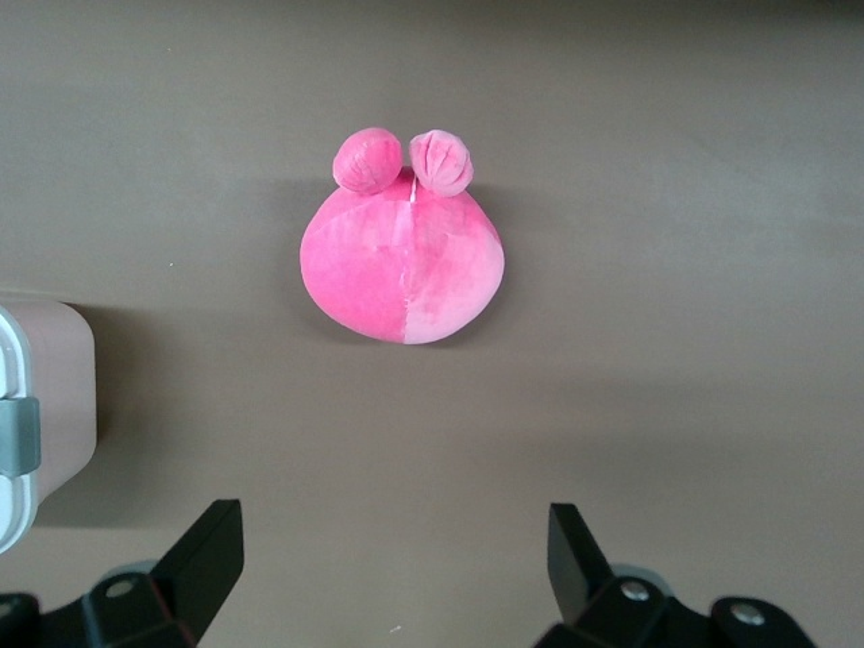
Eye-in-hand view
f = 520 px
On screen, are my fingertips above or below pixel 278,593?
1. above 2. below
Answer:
1
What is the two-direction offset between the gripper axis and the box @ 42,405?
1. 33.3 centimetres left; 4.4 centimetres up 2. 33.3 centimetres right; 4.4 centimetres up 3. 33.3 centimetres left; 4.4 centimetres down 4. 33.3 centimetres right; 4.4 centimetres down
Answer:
3
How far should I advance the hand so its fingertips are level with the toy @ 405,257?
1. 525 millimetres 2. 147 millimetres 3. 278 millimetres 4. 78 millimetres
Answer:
3
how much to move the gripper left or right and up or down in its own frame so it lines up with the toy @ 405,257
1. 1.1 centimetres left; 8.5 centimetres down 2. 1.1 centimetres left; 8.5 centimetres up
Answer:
2
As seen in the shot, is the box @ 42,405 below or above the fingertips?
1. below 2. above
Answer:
2
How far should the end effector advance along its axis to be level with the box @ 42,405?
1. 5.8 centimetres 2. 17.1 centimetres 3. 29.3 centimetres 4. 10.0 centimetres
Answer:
3
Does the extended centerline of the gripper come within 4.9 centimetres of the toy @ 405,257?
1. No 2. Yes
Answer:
1
